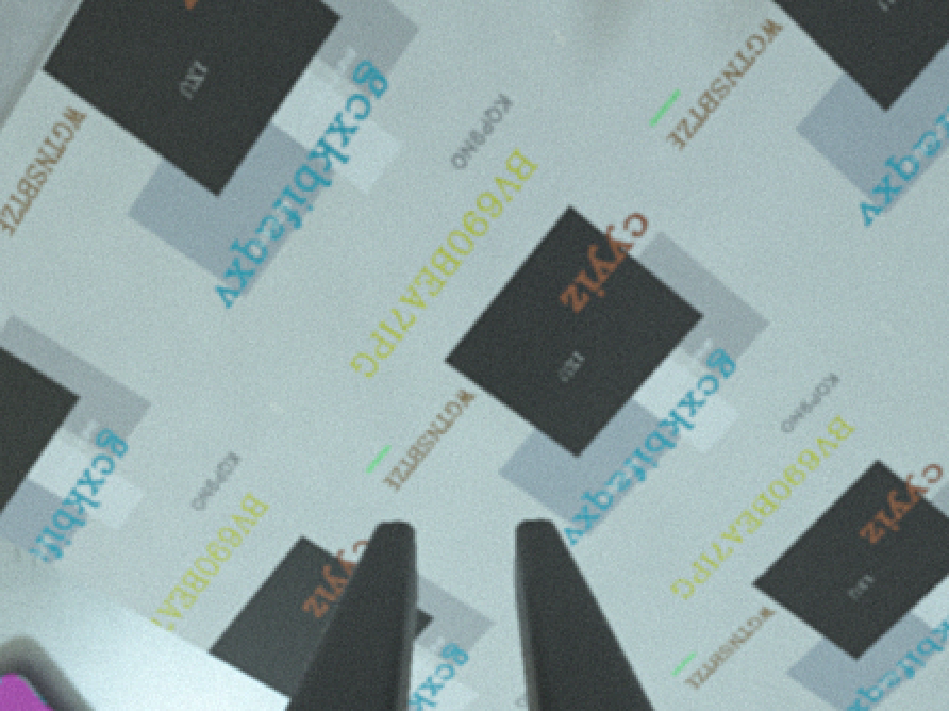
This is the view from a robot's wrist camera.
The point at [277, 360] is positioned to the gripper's left.
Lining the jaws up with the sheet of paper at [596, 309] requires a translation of 2 centimeters right and 3 centimeters up.
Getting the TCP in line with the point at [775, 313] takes 6 centimeters right and 3 centimeters up.
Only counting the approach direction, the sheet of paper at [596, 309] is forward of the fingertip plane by 4 centimeters.
